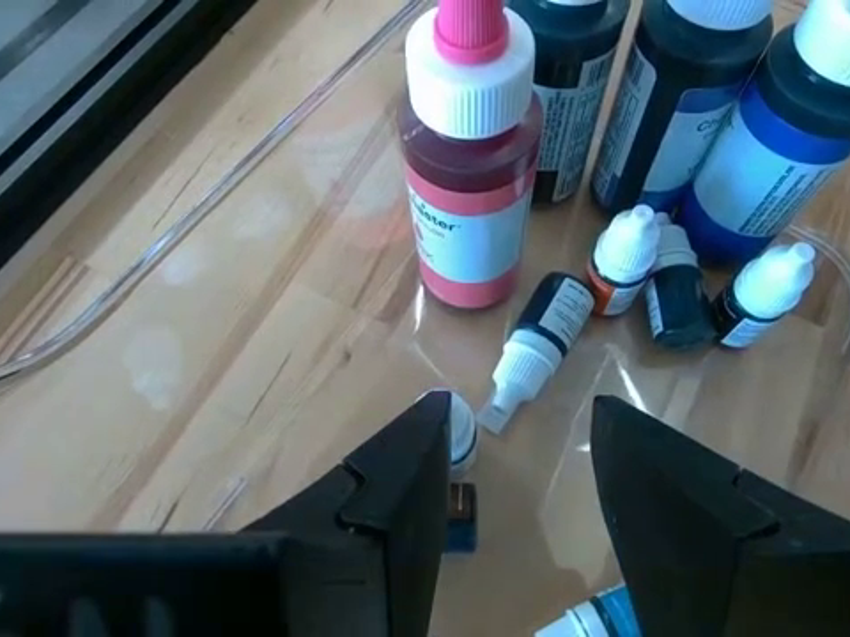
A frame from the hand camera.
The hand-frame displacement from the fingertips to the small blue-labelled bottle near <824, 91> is 2.7 inches right, 2.4 inches up and 1.8 inches forward.
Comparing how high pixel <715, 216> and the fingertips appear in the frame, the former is higher.
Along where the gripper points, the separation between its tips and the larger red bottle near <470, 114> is 1.2 inches.
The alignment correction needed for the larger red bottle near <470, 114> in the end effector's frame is 0.5 inches left and 2.2 inches up.
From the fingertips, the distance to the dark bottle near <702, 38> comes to 4.1 inches.
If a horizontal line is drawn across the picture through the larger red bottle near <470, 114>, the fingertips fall below it.
